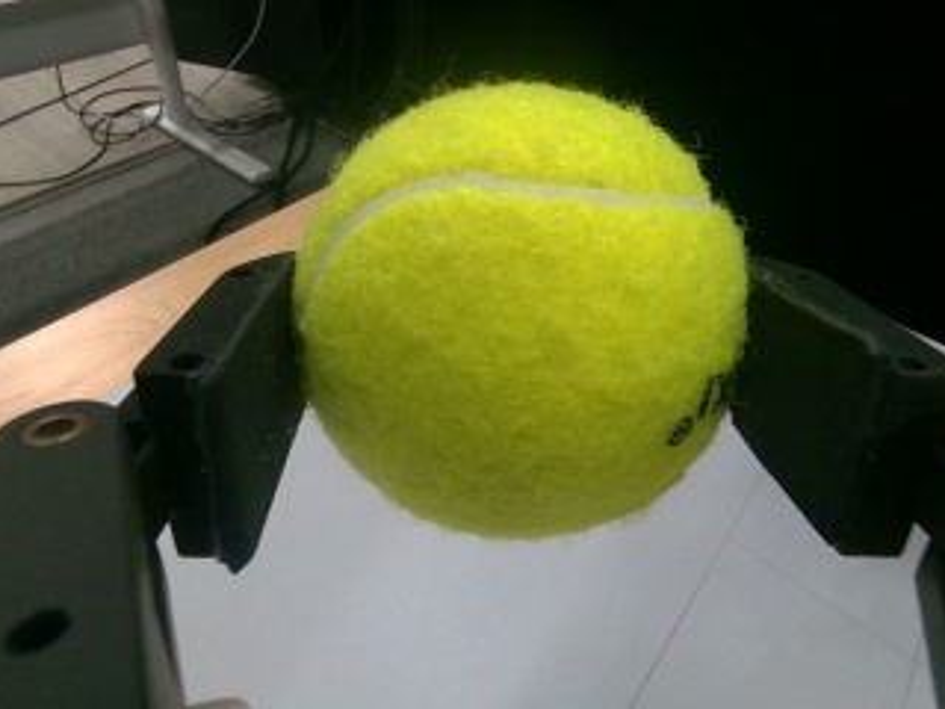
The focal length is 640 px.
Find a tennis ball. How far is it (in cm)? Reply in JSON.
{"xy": [521, 258], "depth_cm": 8.1}
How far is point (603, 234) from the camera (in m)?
0.081
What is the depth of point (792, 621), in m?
0.298
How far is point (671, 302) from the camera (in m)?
0.085
